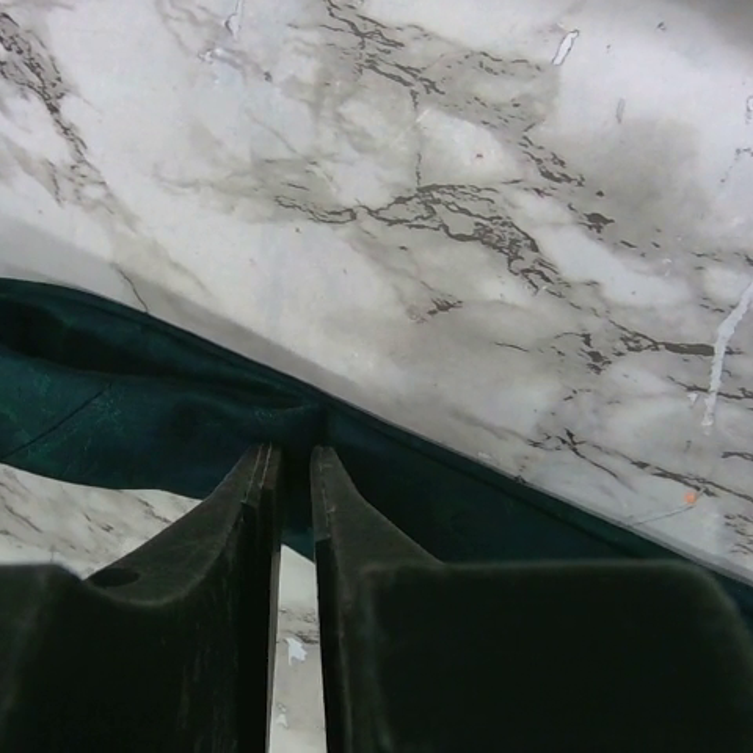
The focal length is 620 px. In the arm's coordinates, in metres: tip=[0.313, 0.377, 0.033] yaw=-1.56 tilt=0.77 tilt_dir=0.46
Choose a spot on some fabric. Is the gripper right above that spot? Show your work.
Fabric: at (65, 385)
Spot straight below the gripper: (296, 460)
Error right in the picture ≈ -0.047 m
Error up in the picture ≈ 0.021 m
Picture right, in the arm's axes = (cos(yaw), sin(yaw)) = (cos(-1.56), sin(-1.56)) = (0.011, -1.000)
Picture up, in the arm's axes = (-sin(yaw), cos(yaw)) = (1.000, 0.011)
Move = error right × picture right + error up × picture up = -0.047 × (0.011, -1.000) + 0.021 × (1.000, 0.011) = (0.020, 0.047) m
Target = tip + move = (0.313, 0.377) + (0.020, 0.047) = (0.333, 0.424) m
Distance to move = √(0.020² + 0.047²) = 0.051 m
Lined up (within 0.02 m)? 0.051 ≥ 0.02, so no
